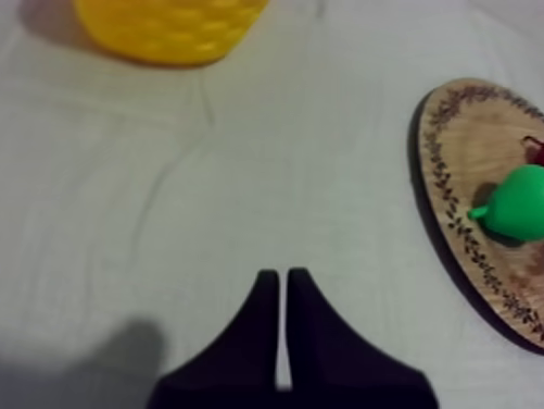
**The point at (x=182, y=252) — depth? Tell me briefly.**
Somewhere near 26.1 centimetres.

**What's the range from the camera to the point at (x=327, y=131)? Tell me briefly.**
Close to 35.0 centimetres.

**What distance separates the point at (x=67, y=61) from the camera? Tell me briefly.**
About 30.9 centimetres from the camera.

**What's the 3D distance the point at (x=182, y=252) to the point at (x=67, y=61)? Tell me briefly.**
Best guess: 19.6 centimetres.

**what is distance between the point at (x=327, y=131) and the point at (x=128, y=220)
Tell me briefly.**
roughly 18.0 centimetres

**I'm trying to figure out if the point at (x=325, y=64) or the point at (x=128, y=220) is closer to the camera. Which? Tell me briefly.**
The nearer one is the point at (x=128, y=220).

